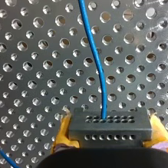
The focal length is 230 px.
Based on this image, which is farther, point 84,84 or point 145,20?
point 84,84

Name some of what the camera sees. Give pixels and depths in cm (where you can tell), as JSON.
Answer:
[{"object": "dark grey connector", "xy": [108, 123], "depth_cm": 11.6}, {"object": "blue cable", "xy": [95, 54]}]

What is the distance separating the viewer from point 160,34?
0.673ft

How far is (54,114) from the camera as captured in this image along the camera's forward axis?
0.834ft

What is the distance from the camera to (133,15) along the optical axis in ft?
0.66

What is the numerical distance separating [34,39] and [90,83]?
0.220ft

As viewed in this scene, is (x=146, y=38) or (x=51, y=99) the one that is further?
(x=51, y=99)

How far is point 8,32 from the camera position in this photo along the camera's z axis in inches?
8.72

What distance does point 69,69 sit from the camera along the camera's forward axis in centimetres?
23.0

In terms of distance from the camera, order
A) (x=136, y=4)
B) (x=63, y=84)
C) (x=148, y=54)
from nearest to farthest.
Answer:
(x=136, y=4), (x=148, y=54), (x=63, y=84)

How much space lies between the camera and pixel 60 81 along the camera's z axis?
23.6cm

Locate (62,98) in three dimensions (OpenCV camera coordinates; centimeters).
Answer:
(-2.2, 1.5, 24.5)

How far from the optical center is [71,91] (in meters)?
0.24

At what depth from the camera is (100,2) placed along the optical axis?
0.657ft

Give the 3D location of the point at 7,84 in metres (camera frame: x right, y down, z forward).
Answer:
(-0.077, 0.001, 0.245)

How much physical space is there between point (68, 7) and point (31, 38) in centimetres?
4.5

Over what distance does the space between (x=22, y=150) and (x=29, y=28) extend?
5.74 inches
